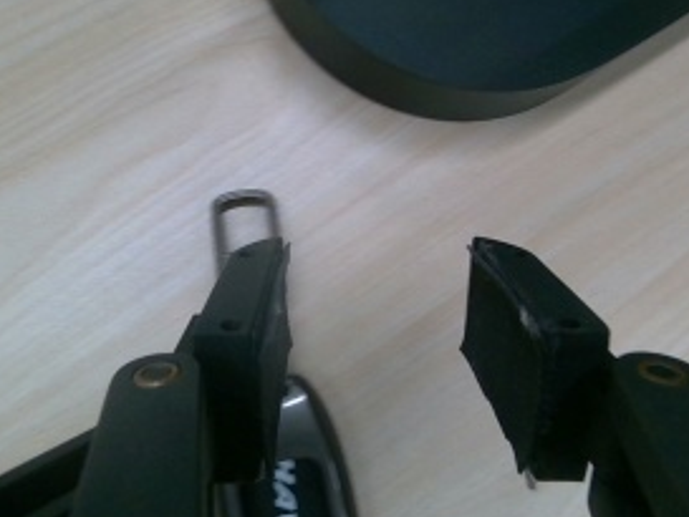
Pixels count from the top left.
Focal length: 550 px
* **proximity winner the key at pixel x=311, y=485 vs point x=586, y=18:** the key at pixel x=311, y=485
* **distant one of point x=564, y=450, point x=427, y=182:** point x=427, y=182
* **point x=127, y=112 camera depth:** 17.9 cm
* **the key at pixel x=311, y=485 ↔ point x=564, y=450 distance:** 10.1 cm
